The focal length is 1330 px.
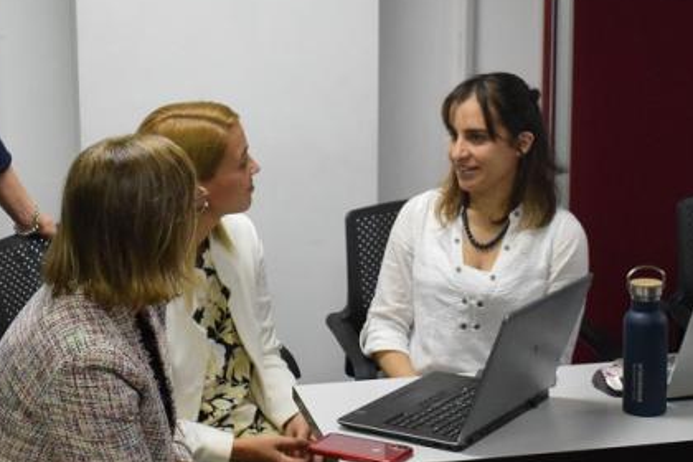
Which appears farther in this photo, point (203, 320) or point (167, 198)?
point (203, 320)

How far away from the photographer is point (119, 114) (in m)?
3.44

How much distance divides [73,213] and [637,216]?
7.89 ft

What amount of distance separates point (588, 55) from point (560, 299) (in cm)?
171

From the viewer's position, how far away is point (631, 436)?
7.68 ft

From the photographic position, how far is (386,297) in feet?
9.94

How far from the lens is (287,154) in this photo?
3587 millimetres

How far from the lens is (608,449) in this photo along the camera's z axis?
2294 mm

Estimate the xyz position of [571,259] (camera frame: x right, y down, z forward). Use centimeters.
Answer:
(49, 6, 294)

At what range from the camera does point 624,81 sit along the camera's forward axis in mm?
3884

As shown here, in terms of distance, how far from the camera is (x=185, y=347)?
2.57m

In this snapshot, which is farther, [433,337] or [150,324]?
[433,337]

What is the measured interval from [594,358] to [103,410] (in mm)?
2321

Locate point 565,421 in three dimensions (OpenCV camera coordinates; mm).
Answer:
(389, 339, 2410)

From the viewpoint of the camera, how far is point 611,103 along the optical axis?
389 centimetres

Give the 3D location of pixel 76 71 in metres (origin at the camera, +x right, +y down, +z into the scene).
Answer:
(-0.73, -0.43, 3.54)

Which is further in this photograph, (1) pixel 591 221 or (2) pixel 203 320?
(1) pixel 591 221

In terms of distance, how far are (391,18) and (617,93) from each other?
69cm

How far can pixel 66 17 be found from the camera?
3580 millimetres

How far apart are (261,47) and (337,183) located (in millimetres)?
436

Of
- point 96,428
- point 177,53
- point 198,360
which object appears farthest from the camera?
point 177,53

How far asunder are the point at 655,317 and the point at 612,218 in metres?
1.61

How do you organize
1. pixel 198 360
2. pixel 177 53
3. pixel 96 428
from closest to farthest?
pixel 96 428 → pixel 198 360 → pixel 177 53
